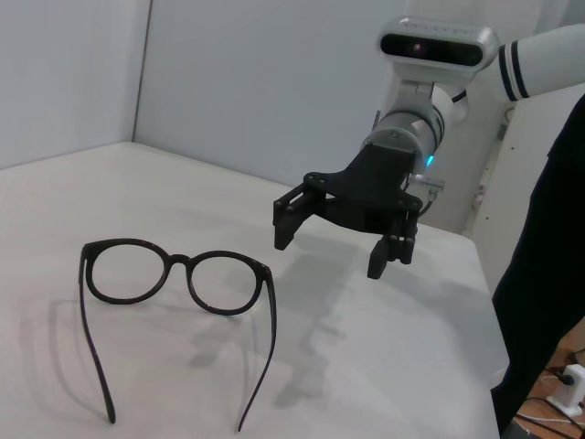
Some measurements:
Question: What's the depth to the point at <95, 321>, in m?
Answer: About 0.416 meters

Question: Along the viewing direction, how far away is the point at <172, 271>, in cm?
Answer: About 52.3 centimeters

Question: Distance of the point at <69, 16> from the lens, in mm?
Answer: About 701 millimeters

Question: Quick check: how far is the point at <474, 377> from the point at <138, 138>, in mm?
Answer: About 680 millimeters

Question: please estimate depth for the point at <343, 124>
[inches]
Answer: About 34.1 inches

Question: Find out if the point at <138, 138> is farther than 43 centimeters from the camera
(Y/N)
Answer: Y

